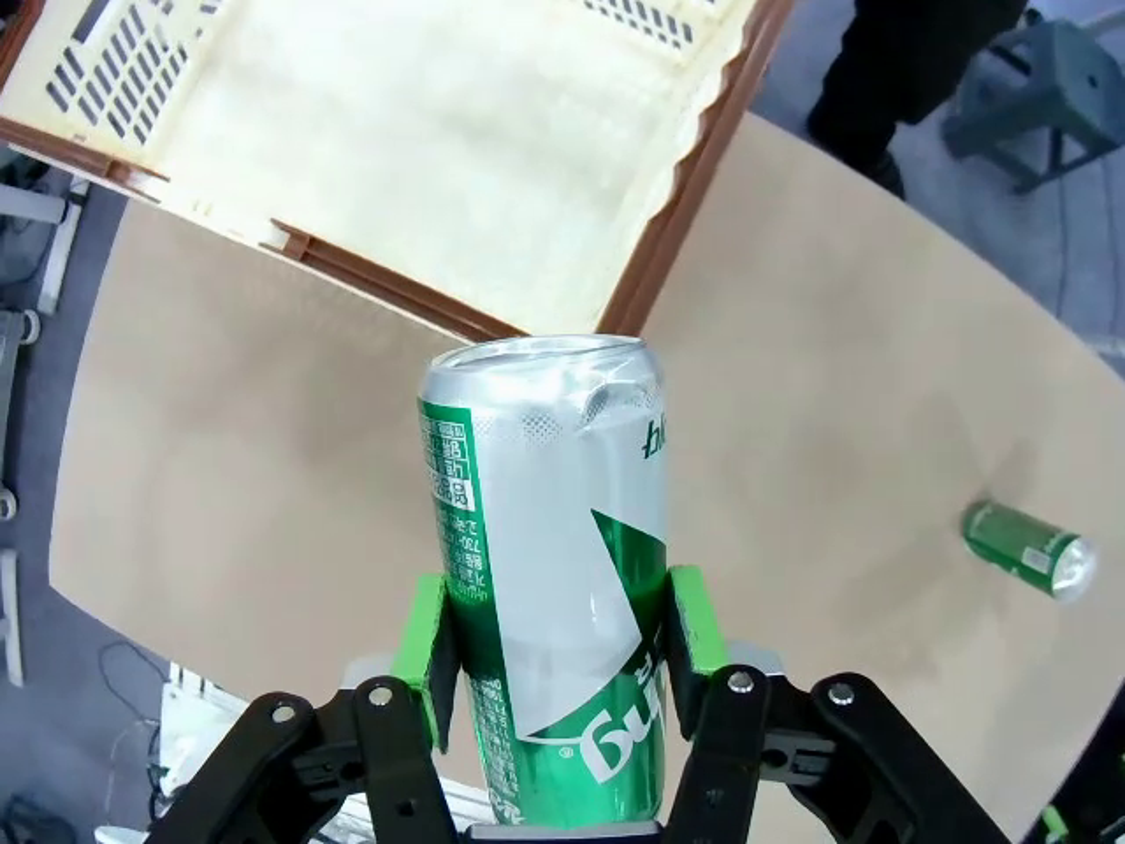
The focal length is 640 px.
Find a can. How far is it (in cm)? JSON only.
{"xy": [545, 431], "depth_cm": 11.3}
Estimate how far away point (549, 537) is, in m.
0.117
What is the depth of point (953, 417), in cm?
46.9
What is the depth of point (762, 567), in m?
0.478
